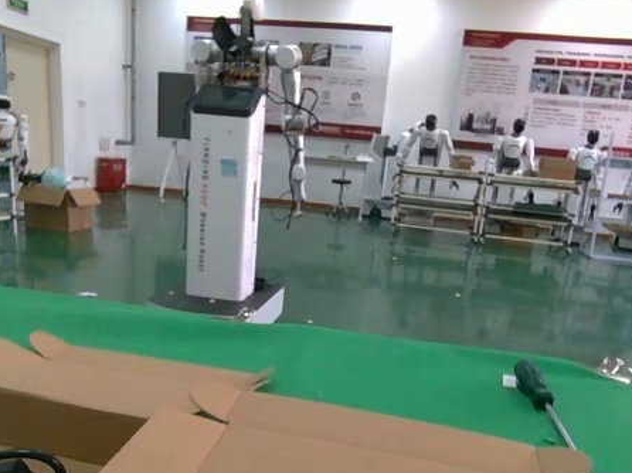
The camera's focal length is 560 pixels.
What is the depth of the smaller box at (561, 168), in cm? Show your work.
Actual size ≈ 40.3 cm
Edge pixels: (538, 166), (576, 170)
Size in the image = √((576 − 538)² + (170 − 166)²) = 38 px
Depth = focal length × actual size / size in the image = 560 × 40.3 / 38 = 593.9 cm
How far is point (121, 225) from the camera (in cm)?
554.2
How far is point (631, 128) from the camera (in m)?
6.006
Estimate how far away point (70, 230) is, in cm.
517.1
